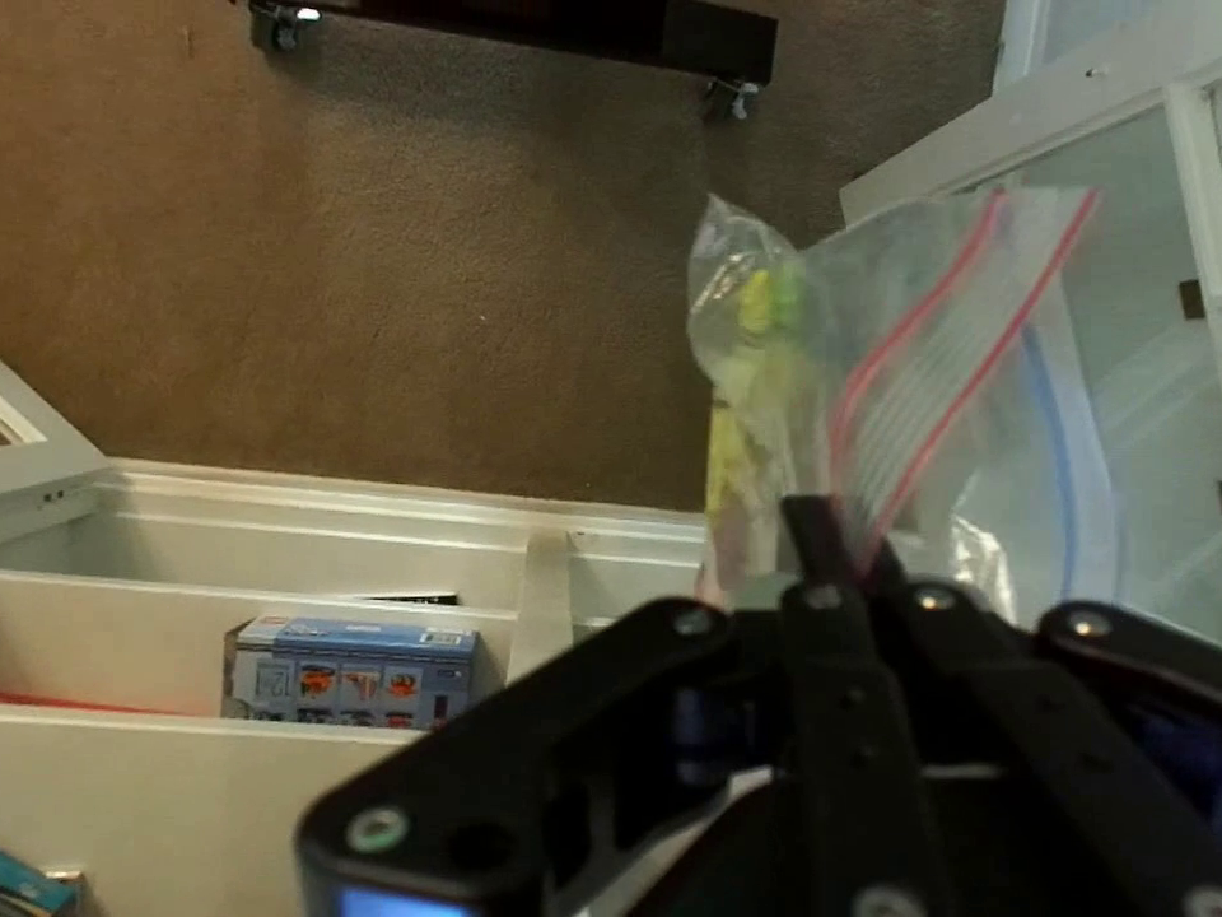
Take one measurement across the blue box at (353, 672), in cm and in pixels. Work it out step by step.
Physical size ~ 19.9 cm
Endpoints: (226, 664), (470, 680)
Apparent size = sqrt((470 - 226)**2 + (680 - 664)**2) = 245 px
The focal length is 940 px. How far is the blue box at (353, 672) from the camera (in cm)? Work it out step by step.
Distance from the camera = focal length * physical size / apparent size = 940 * 19.9 / 245 = 76.4 cm
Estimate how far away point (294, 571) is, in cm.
113.3
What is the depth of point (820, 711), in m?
0.096
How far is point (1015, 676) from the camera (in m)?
0.103
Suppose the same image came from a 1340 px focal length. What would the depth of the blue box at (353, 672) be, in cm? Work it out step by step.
Distance from the camera = focal length * physical size / apparent size = 1340 * 19.9 / 245 = 108.8 cm
